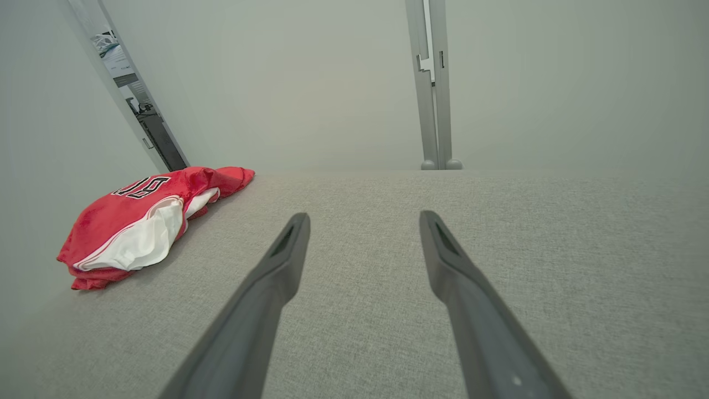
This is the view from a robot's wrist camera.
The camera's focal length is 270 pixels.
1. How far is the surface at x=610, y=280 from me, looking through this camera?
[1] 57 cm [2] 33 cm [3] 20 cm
3
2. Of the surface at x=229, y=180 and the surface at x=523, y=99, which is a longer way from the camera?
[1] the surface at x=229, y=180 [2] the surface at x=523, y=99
2
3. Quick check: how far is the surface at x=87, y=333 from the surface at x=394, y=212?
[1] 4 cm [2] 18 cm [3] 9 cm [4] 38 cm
4
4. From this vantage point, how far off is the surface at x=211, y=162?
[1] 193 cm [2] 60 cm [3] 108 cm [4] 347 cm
3
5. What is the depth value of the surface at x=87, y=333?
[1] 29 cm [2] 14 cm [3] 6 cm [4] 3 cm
1
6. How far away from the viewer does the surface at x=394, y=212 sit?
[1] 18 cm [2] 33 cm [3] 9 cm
2
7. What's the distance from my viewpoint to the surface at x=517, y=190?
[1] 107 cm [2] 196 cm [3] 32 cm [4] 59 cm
3
